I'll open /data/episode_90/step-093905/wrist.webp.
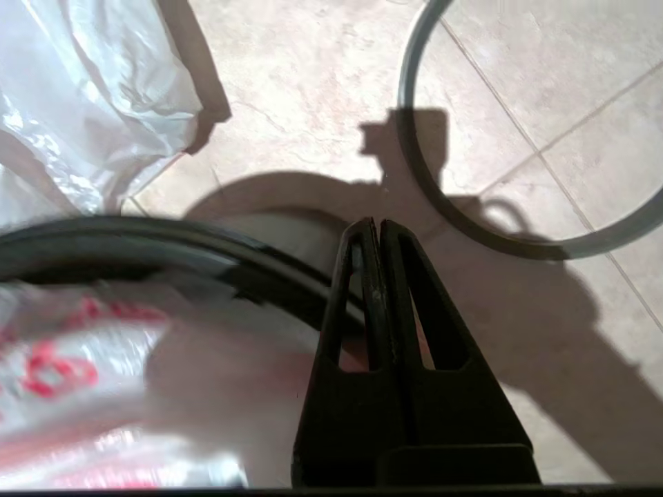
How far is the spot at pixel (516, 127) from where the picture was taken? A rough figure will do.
34 centimeters

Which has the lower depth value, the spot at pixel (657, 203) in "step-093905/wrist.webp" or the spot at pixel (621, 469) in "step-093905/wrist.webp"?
The spot at pixel (657, 203) in "step-093905/wrist.webp"

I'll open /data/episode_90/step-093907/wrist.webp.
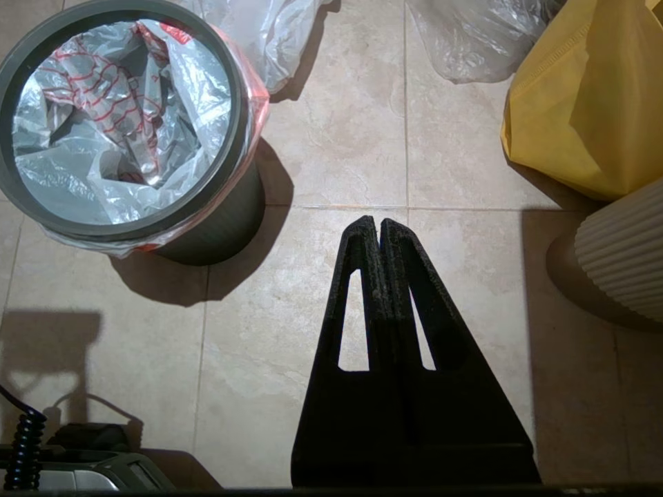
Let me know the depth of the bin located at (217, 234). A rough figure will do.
57 centimeters

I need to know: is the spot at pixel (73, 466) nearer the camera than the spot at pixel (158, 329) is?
Yep

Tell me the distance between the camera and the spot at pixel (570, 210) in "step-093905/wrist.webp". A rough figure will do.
35 centimeters

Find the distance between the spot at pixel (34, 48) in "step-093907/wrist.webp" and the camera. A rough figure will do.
46 centimeters

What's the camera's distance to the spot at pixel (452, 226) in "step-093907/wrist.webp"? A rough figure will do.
65 centimeters

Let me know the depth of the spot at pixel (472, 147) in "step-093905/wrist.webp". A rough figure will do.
34 centimeters

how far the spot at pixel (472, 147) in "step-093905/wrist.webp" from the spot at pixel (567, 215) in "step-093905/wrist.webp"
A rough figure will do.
10 centimeters

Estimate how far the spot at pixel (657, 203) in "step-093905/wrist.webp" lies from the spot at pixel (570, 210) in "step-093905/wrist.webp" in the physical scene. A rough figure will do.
7 centimeters

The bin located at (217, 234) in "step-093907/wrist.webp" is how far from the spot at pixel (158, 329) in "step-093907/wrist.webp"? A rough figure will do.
20 centimeters

